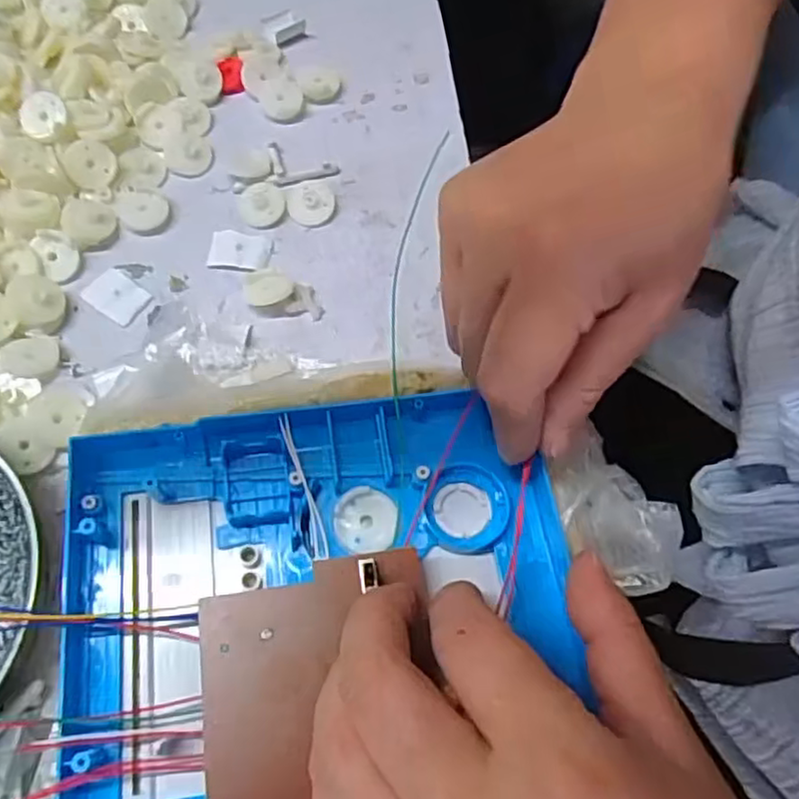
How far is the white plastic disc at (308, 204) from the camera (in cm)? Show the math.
Opposite edges: (285, 203), (337, 203)
Actual size ~ 2.5 cm
Size in the image = 337 - 285 = 52 px
Focal length ~ 670 px
Distance = focal length * actual size / size in the image = 670 * 2.5 / 52 = 32.2 cm
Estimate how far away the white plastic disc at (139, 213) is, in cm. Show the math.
Opposite edges: (115, 212), (171, 212)
Actual size ~ 2.7 cm
Size in the image = 171 - 115 = 56 px
Distance = focal length * actual size / size in the image = 670 * 2.7 / 56 = 32.3 cm
